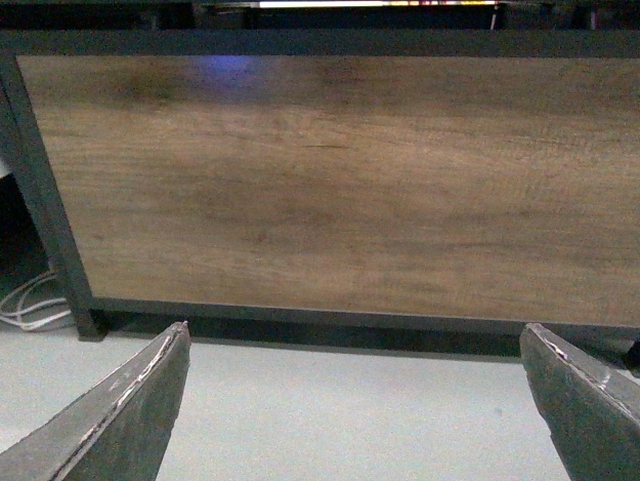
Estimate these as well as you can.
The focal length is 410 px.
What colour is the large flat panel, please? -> Brown
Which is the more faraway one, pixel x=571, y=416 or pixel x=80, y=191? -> Pixel x=80, y=191.
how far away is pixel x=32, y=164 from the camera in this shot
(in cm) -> It's 58.1 cm away.
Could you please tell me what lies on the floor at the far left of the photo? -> A pale, looped cable
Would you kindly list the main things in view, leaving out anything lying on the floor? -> Framed panel, two gripper fingers, floor
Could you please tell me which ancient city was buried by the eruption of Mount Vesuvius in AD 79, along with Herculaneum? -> Pompeii
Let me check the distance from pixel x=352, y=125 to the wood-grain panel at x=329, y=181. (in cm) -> Just about 8.2 cm.
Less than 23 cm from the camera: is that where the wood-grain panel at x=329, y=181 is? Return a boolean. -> false
